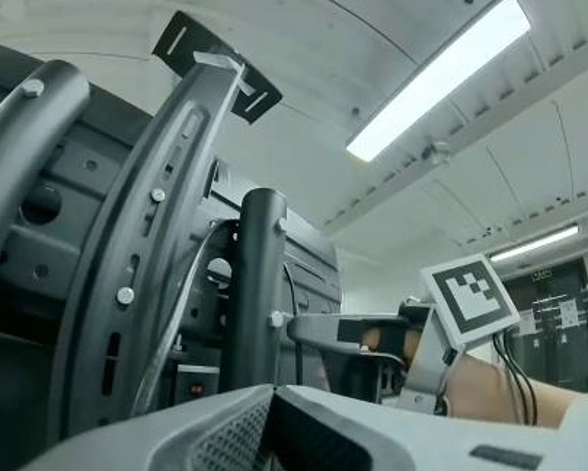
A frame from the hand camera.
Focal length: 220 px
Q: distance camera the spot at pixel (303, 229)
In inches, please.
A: 23.2 in
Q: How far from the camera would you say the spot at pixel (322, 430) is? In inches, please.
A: 2.4 in
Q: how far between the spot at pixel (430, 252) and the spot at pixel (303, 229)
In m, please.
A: 2.941 m
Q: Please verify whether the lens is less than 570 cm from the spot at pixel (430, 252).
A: yep
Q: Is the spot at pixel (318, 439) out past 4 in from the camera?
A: nope
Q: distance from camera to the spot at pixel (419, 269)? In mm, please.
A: 2906 mm
